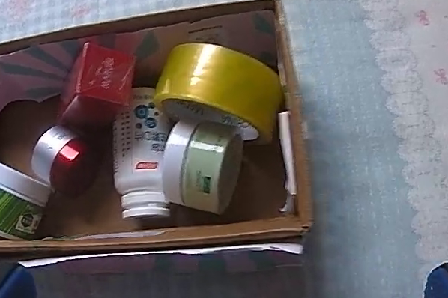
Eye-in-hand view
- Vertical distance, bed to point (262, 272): 0 in
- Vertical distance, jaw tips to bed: 9 in
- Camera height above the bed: 14 in
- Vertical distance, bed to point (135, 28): 3 in
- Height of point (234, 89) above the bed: 3 in
